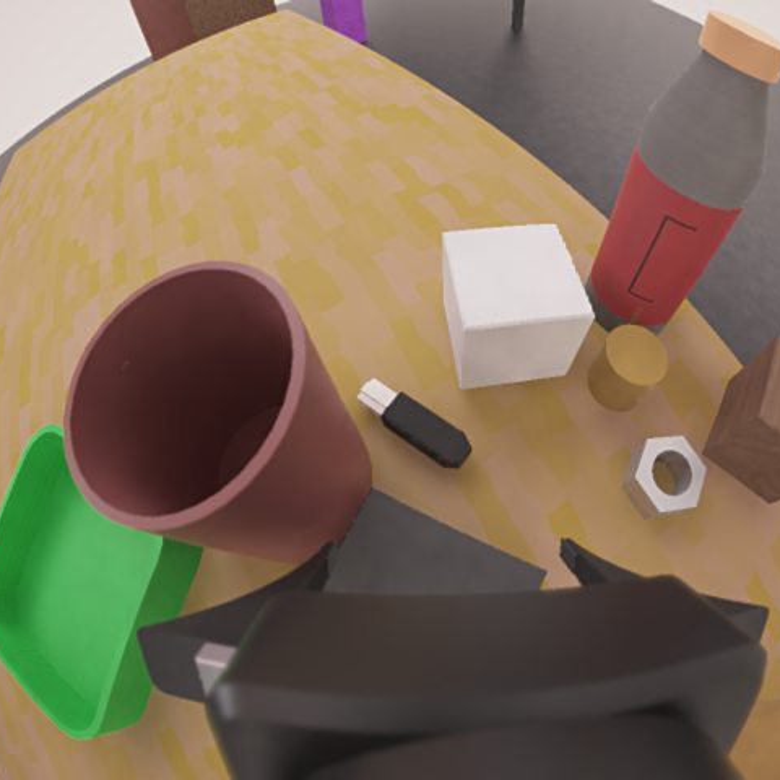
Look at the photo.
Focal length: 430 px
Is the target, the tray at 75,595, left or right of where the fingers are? Left.
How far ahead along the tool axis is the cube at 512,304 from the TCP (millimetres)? 29 millimetres.
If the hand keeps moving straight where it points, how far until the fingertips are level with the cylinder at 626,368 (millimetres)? 39 millimetres.
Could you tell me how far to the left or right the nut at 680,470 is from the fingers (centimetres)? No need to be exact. 11 centimetres right.
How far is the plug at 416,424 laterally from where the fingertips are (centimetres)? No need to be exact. 1 centimetre left.
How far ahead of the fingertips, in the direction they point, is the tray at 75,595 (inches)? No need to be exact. 1 inch.
